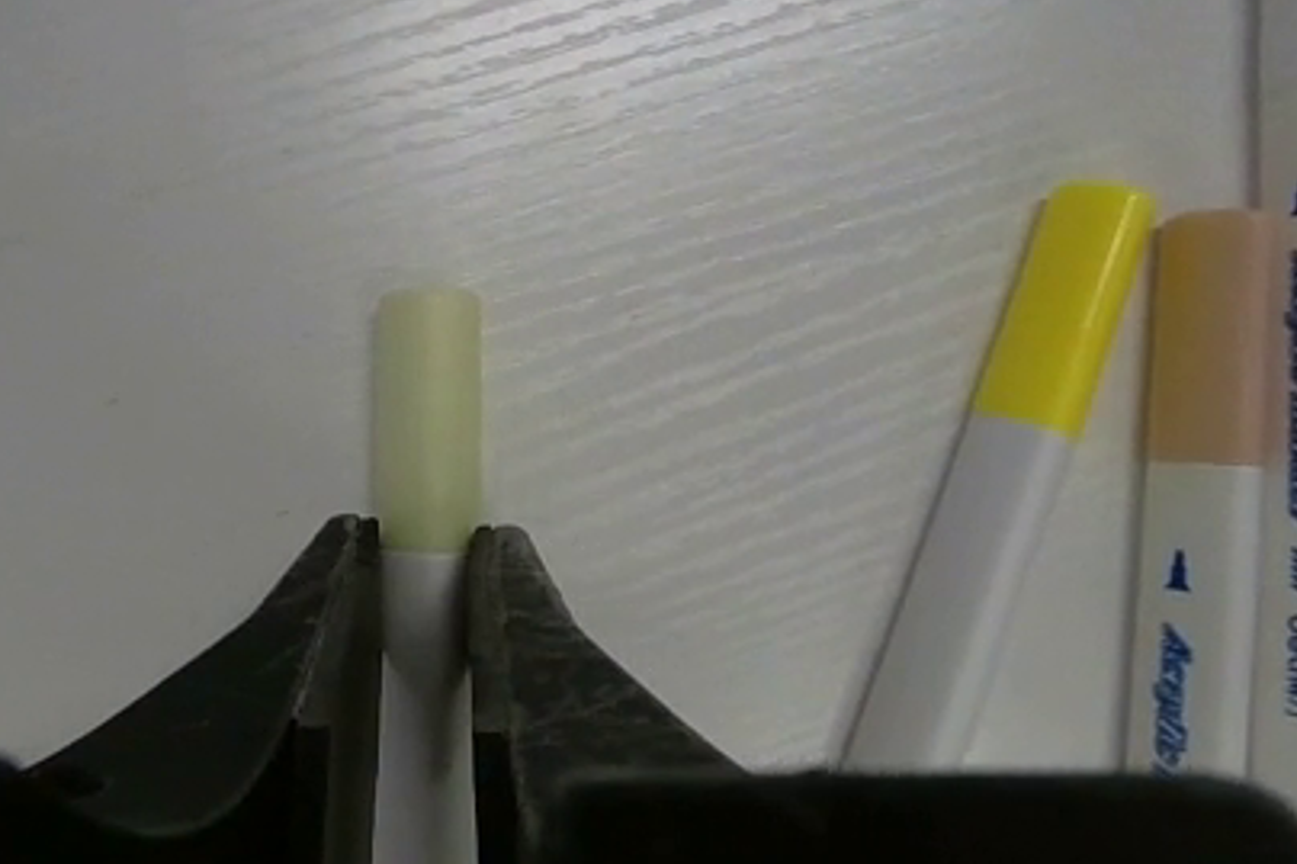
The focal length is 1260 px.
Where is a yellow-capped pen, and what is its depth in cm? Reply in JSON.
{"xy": [1057, 329], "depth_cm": 14.7}
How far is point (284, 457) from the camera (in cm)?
15.0
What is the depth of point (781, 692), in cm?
15.2
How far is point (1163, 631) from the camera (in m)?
0.15
